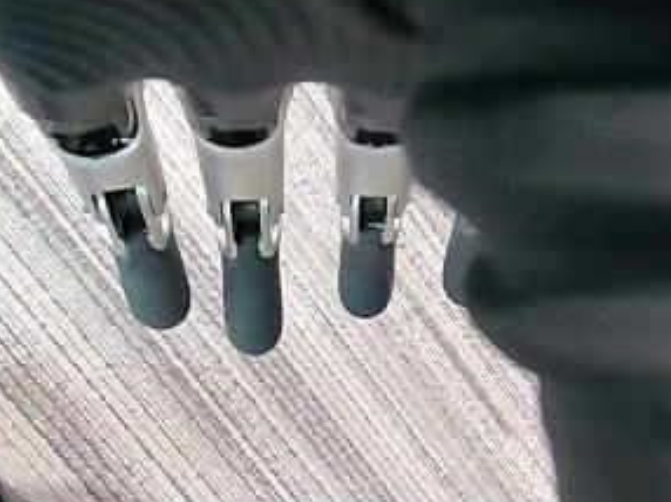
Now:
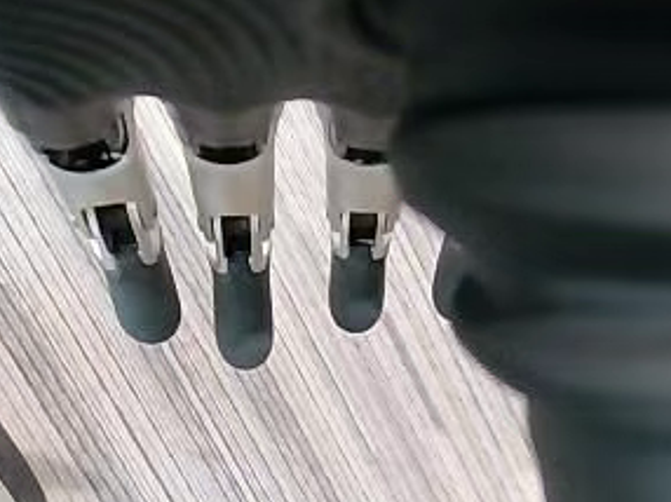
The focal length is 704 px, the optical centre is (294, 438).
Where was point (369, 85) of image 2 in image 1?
on the gripper
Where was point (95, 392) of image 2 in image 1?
[142, 463]
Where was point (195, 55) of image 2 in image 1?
on the gripper
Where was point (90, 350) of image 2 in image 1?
[128, 417]
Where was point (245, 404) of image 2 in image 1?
[300, 444]
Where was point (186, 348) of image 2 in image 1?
[231, 395]
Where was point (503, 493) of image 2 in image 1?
hidden
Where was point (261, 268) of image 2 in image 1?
moved
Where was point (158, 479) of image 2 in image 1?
out of view
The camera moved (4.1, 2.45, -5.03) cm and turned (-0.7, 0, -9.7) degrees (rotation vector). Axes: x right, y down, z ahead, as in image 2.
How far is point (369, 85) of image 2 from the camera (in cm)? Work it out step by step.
Match in image 1: it moves with the camera, so can't triangulate
Depth: about 6.9 cm
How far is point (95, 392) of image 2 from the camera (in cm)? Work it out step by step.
Match in image 1: (142, 463)
Lens distortion: small
Corrected for the turn = (142, 463) rotated by (0.7, 0, 9.7) degrees = (141, 428)
Shift in x = 141 - 95 = 46 px
Pixels from centre = 141 - 294 = -153 px
Depth = (focal length * move right - pixels from centre * move ahead) / shift = (704 * 4.1 - (-153) * (-5.03)) / 46 = (2886.4 - 769.59) / 46 = 2116.81 / 46 = 46.0 cm
